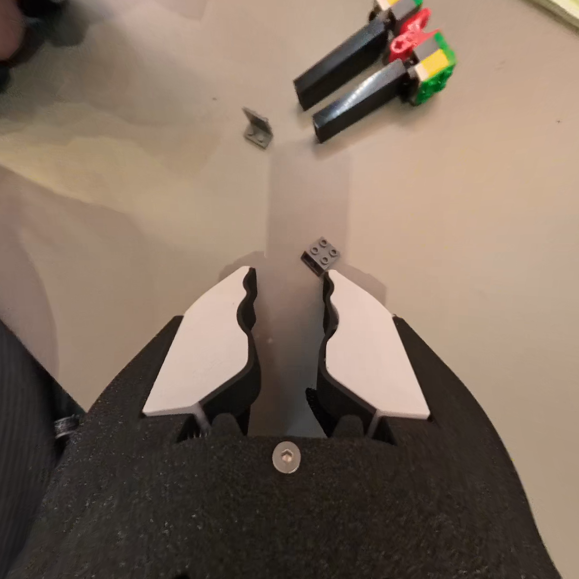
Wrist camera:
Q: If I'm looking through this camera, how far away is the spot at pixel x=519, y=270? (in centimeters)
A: Maybe 13.1 centimeters.
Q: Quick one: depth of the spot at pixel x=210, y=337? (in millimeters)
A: 83 millimeters or so.
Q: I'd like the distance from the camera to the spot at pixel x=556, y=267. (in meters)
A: It's about 0.128 meters away.
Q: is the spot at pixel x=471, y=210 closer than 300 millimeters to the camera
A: Yes.
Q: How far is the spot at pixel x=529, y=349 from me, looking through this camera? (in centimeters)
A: The depth is 13.2 centimeters.
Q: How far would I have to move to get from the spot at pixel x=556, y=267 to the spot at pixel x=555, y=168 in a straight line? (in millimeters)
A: ~51 millimeters
